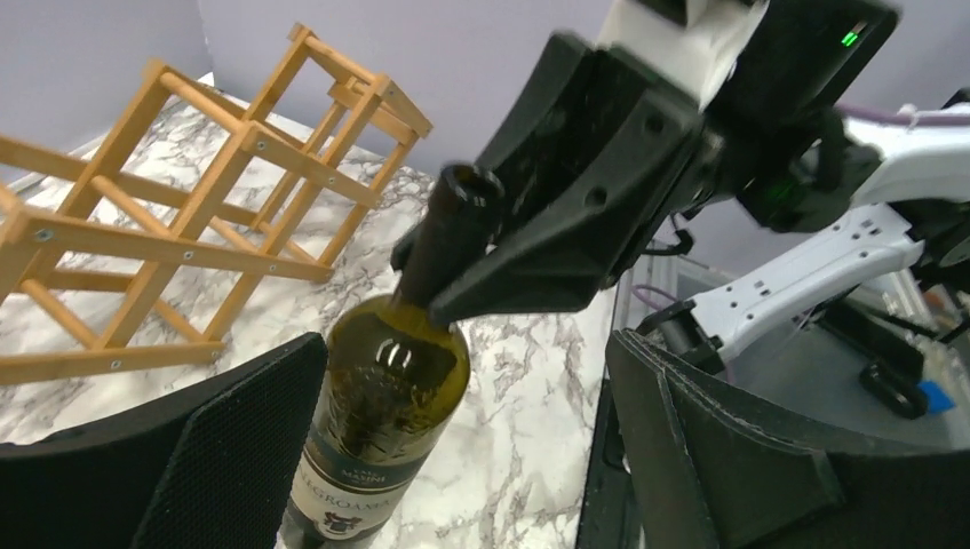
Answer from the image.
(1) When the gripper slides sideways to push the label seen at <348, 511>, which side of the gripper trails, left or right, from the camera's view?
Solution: Right.
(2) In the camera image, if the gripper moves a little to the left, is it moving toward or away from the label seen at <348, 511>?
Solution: Toward.
